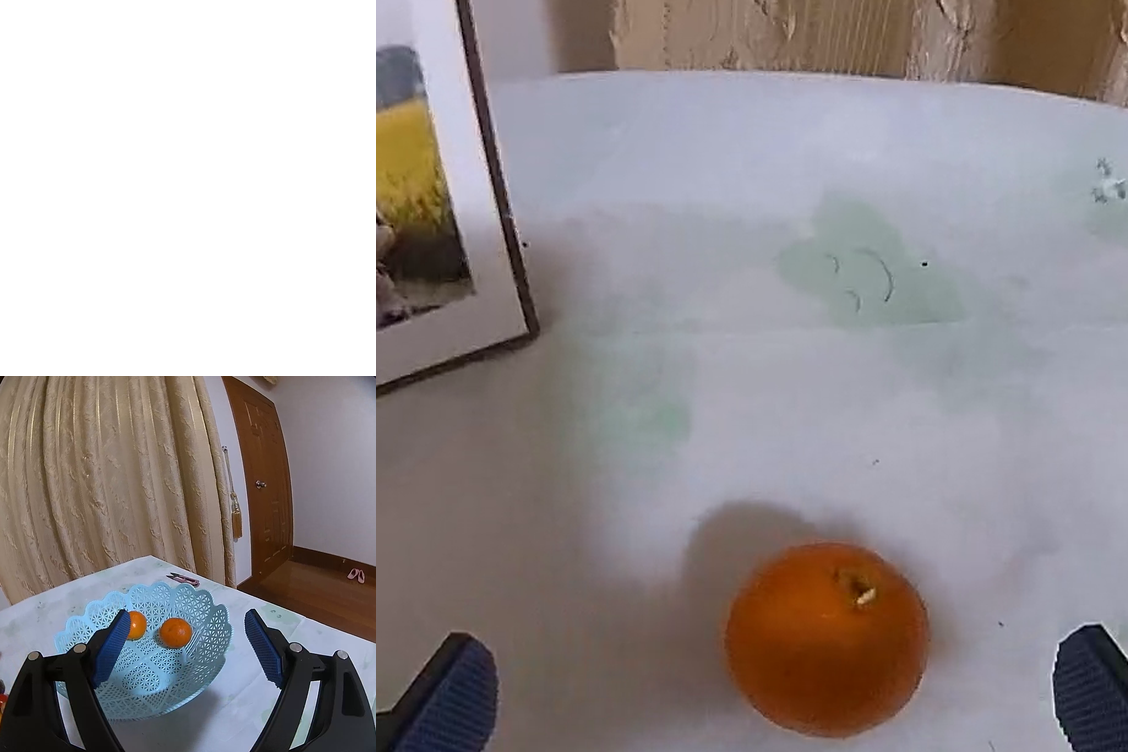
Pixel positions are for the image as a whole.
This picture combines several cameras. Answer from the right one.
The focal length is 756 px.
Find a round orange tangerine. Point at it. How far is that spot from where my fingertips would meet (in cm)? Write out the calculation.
Where the fingertips would meet: pixel (774, 624), depth ≈ 13.1 cm
Round orange tangerine: pixel (826, 637), depth ≈ 13.0 cm
Forward = object depth - fingertip depth = 13.0 - 13.1 = -0.1 cm
Right of the fingertips ≈ 0.9 cm
Down from the fingertips ≈ 0.2 cm
Straight-line distance = √(forward² + right² + down²) = √((-0.1)² + 0.9² + 0.2²) = 0.9 cm
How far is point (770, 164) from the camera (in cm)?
25.0
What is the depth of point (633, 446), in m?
0.186
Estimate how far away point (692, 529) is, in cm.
17.4
